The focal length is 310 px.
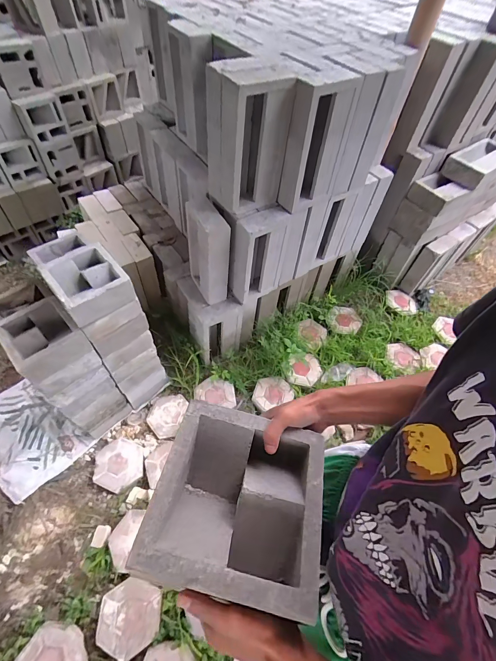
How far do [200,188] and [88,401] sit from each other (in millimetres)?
937

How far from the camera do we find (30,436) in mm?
1377

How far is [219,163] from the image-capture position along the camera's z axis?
1019 mm

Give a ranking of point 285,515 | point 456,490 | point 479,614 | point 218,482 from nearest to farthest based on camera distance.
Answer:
point 479,614 < point 456,490 < point 285,515 < point 218,482

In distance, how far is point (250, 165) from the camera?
3.804 ft

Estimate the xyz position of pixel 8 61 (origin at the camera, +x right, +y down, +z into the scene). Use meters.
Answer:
(-0.998, -1.124, 1.296)

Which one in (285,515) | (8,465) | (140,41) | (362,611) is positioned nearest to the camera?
(362,611)

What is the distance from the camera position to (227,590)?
31.2 centimetres

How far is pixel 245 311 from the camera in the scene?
4.750ft

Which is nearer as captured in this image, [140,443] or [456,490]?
[456,490]

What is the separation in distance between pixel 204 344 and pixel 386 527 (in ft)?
4.048

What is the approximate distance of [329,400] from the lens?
45.2cm

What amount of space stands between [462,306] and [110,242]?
2.139m

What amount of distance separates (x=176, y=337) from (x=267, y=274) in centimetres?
56.1

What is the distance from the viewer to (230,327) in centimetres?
149.6

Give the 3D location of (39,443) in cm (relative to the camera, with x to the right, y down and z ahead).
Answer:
(-91.1, 49.2, 135.7)

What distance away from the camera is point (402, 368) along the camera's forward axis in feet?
5.463

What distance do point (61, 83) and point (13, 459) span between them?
5.688ft

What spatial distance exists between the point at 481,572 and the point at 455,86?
2.104 metres

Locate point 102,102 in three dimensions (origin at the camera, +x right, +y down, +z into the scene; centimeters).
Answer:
(-76.3, -119.8, 163.5)

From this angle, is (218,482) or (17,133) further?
(17,133)

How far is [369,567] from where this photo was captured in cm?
29.9

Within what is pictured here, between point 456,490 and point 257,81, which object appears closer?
point 456,490
